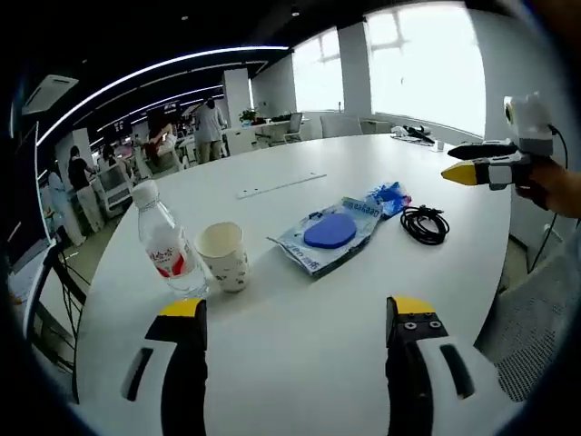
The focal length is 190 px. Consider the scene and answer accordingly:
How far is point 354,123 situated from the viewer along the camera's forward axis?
1.72 metres

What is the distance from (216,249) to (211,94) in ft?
21.04

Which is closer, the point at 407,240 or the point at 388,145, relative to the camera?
the point at 407,240

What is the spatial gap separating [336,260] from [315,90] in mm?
4297

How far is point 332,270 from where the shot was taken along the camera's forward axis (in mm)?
274

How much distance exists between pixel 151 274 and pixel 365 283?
0.37 m

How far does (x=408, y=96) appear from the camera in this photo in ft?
6.21

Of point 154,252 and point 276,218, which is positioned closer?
point 154,252

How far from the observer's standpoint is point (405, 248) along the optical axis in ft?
0.96

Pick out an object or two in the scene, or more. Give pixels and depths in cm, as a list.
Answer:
- big white round table [300,309]: 22.2 cm
- thin white strip [281,184]: 56.7 cm
- small blue crinkly packet [388,195]: 42.4 cm

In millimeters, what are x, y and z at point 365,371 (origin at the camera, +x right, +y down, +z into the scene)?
(72, 162, 141)

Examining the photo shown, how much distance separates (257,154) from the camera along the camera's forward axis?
955 mm

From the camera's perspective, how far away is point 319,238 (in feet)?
1.06

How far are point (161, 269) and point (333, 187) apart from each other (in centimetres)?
45.7

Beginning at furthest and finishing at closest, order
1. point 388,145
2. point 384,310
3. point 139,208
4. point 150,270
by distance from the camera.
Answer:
1. point 388,145
2. point 150,270
3. point 384,310
4. point 139,208

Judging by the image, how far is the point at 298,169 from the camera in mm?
677

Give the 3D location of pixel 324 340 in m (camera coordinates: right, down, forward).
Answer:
(0.032, 0.139, 0.182)

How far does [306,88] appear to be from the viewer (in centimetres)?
372.8
